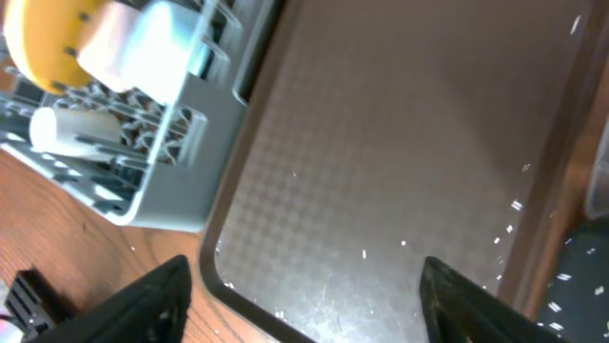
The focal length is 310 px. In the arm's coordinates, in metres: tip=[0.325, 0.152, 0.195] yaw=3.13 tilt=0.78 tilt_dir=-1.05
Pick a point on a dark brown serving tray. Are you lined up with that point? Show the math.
Dark brown serving tray: at (420, 113)
Spot straight below the gripper: (403, 256)
Gap right in the image ≈ 0.024 m
Gap up in the image ≈ 0.129 m
Image right, in the arm's axes = (cos(yaw), sin(yaw)) = (cos(3.13), sin(3.13)) = (-1.000, 0.012)
Image up, in the arm's axes = (-sin(yaw), cos(yaw)) = (-0.012, -1.000)
Move = gap right × image right + gap up × image up = 0.024 × (-1.000, 0.012) + 0.129 × (-0.012, -1.000) = (-0.026, -0.129) m
Goal = tip + move = (0.325, 0.152) + (-0.026, -0.129) = (0.299, 0.023) m
Length of the move = √((-0.026)² + (-0.129)²) = 0.132 m
Lined up (within 0.02 m)? 0.132 ≥ 0.02, so no
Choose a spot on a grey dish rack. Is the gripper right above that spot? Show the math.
Grey dish rack: at (150, 190)
Spot straight below the gripper: (403, 256)
Gap right in the image ≈ -0.220 m
Gap up in the image ≈ 0.058 m
Image right, in the arm's axes = (cos(yaw), sin(yaw)) = (cos(3.13), sin(3.13)) = (-1.000, 0.012)
Image up, in the arm's axes = (-sin(yaw), cos(yaw)) = (-0.012, -1.000)
Move = gap right × image right + gap up × image up = -0.220 × (-1.000, 0.012) + 0.058 × (-0.012, -1.000) = (0.219, -0.061) m
Goal = tip + move = (0.325, 0.152) + (0.219, -0.061) = (0.544, 0.091) m
Length of the move = √(0.219² + (-0.061)²) = 0.227 m
Lined up (within 0.02 m)? 0.227 ≥ 0.02, so no
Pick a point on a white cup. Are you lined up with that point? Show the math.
White cup: at (58, 124)
Spot straight below the gripper: (403, 256)
Gap right in the image ≈ -0.397 m
Gap up in the image ≈ 0.152 m
Image right, in the arm's axes = (cos(yaw), sin(yaw)) = (cos(3.13), sin(3.13)) = (-1.000, 0.012)
Image up, in the arm's axes = (-sin(yaw), cos(yaw)) = (-0.012, -1.000)
Move = gap right × image right + gap up × image up = -0.397 × (-1.000, 0.012) + 0.152 × (-0.012, -1.000) = (0.395, -0.157) m
Goal = tip + move = (0.325, 0.152) + (0.395, -0.157) = (0.720, -0.005) m
Length of the move = √(0.395² + (-0.157)²) = 0.425 m
Lined up (within 0.02 m)? 0.425 ≥ 0.02, so no
